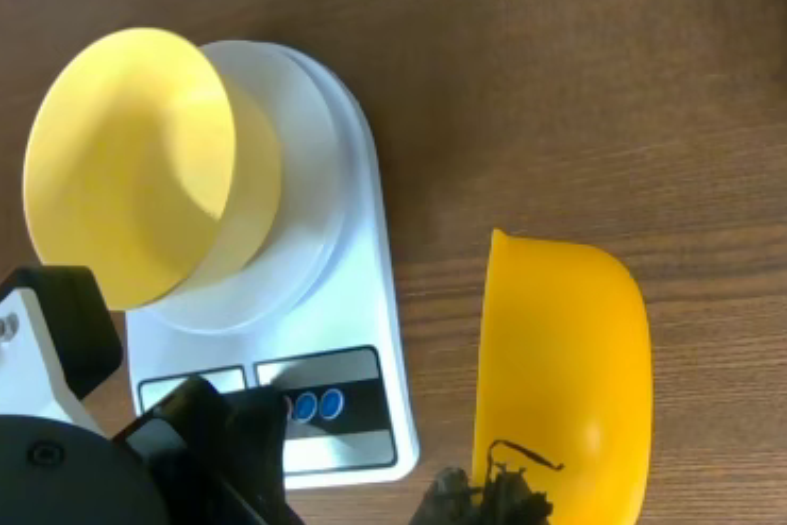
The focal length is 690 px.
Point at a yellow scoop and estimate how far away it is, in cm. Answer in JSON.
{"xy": [566, 379], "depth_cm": 11.7}
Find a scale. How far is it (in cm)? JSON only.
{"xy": [288, 328], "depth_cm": 32.4}
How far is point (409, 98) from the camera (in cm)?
34.1
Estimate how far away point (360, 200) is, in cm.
31.7
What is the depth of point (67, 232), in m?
0.312
